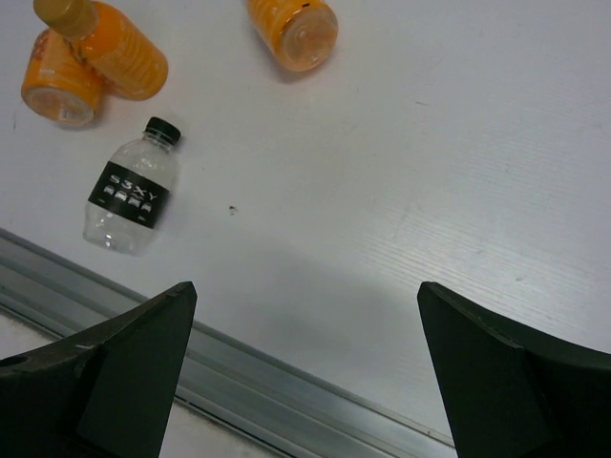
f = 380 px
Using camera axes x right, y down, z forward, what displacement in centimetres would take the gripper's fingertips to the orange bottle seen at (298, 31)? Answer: (-0.8, -19.6, 17.3)
